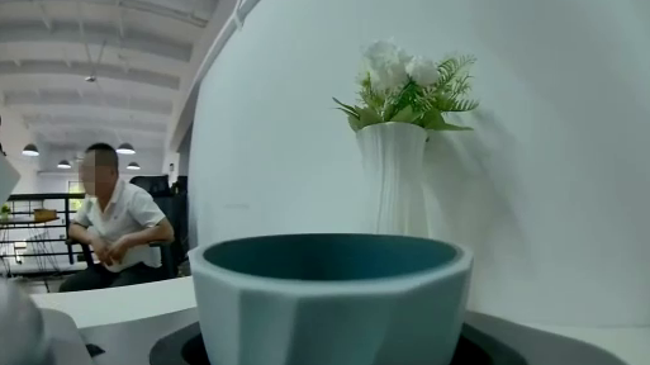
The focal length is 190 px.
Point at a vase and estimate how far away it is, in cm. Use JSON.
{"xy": [392, 148], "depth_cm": 16.4}
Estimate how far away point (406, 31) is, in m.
0.273
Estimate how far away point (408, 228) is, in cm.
16.2
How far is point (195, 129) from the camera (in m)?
1.473
